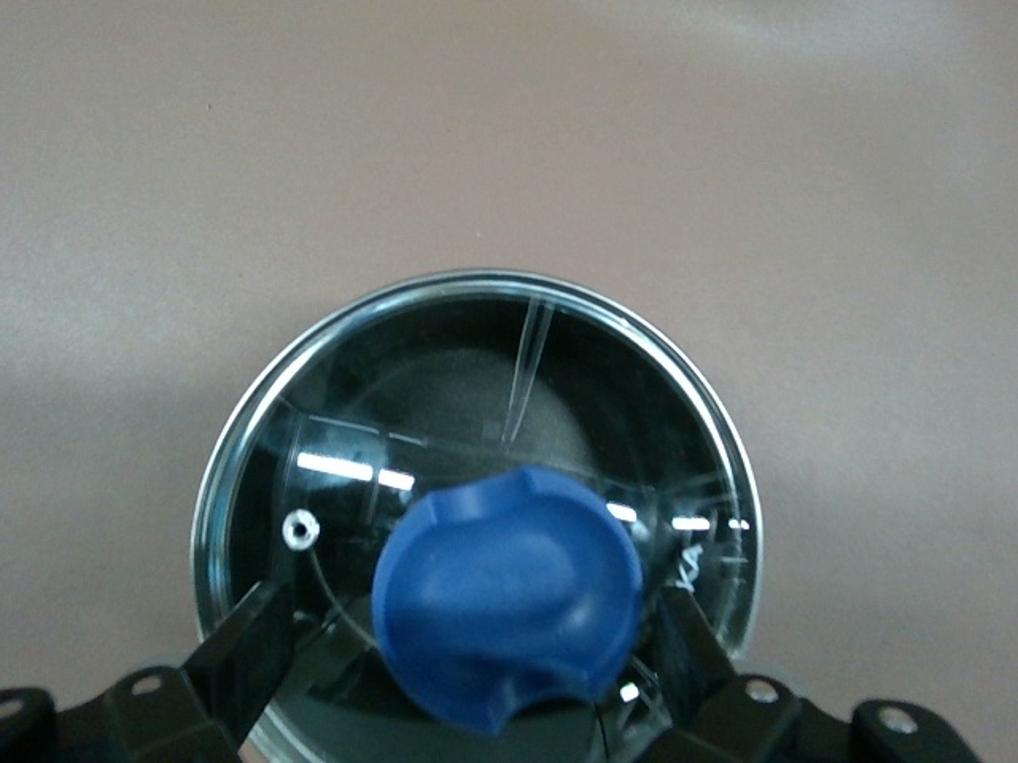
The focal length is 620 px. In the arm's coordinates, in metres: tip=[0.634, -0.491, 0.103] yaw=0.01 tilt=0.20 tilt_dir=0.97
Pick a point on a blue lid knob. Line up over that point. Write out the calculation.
Blue lid knob: pixel (509, 596)
Going straight down, the gripper lands at: (475, 621)
Gap right in the image ≈ 0.007 m
Gap up in the image ≈ 0.013 m
Image right, in the arm's axes = (cos(yaw), sin(yaw)) = (cos(0.01), sin(0.01)) = (1.000, 0.010)
Image up, in the arm's axes = (-sin(yaw), cos(yaw)) = (-0.010, 1.000)
Move = gap right × image right + gap up × image up = 0.007 × (1.000, 0.010) + 0.013 × (-0.010, 1.000) = (0.007, 0.013) m
Target = tip + move = (0.634, -0.491) + (0.007, 0.013) = (0.641, -0.478) m
Distance to move = √(0.007² + 0.013²) = 0.015 m
Already lined up (within 0.02 m)? 0.015 < 0.02, so yes
